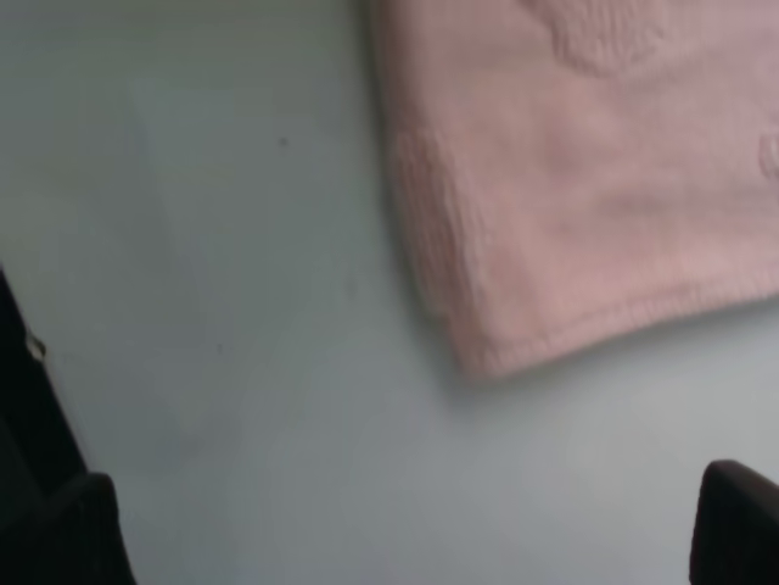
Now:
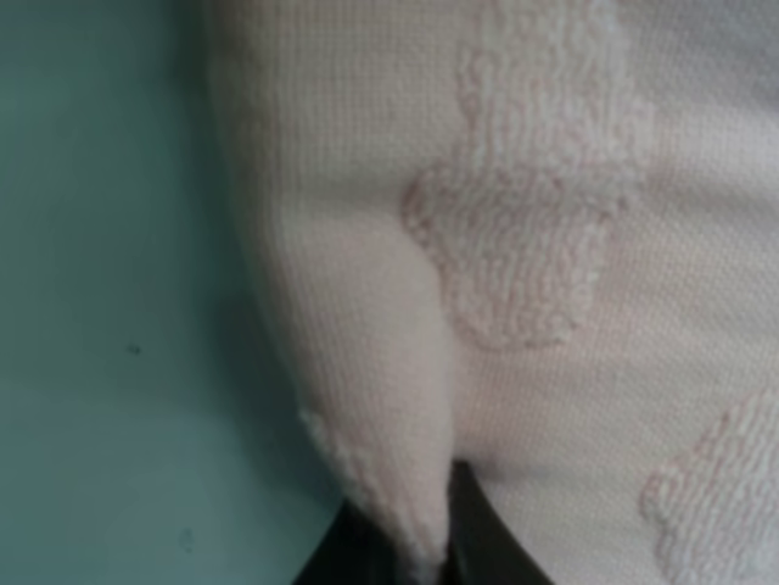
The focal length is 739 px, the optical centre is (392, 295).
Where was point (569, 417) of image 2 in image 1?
[575, 95]
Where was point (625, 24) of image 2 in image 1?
out of view
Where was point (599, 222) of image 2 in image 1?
out of view
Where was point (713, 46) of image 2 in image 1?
out of view
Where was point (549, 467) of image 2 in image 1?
[570, 137]
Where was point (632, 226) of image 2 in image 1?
out of view
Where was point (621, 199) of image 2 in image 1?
out of view
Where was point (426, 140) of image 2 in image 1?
out of view
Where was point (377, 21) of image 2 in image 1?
out of view
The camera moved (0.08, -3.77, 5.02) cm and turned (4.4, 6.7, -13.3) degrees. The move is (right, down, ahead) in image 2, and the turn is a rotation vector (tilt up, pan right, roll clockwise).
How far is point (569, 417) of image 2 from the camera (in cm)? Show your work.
Same point in image 1: (575, 95)
Lens distortion: small
Without the rotation = (575, 95) rotated by (-4.4, -6.7, 13.3) degrees = (517, 194)
Disparity in y = 194 - 417 = -223 px
Pixels from centre = 194 - 295 = -101 px
Depth = (focal length * move down - pixels from centre * move ahead) / disparity = (739 * (-3.77) - (-101) * 5.02) / (-223) = (-2786.03 - (-507.02)) / (-223) = -2279.01 / (-223) = 10.2 cm
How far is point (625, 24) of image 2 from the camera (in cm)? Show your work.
Same point in image 1: out of view, so can't triangulate
Depth ≈ 8.8 cm
